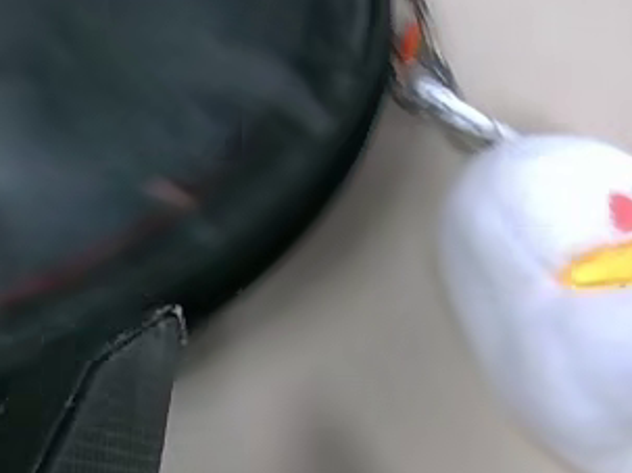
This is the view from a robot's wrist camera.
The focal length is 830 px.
[request] Estimate depth: the surface at (224, 144). Tell me briefly.
[reply] The depth is 156 millimeters.
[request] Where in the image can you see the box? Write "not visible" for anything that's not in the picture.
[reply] not visible
[request] Which one is closer to the lens, the surface at (134, 324) or the surface at (59, 438), in this image? Tell me briefly.
[reply] The surface at (59, 438), by the look of it.
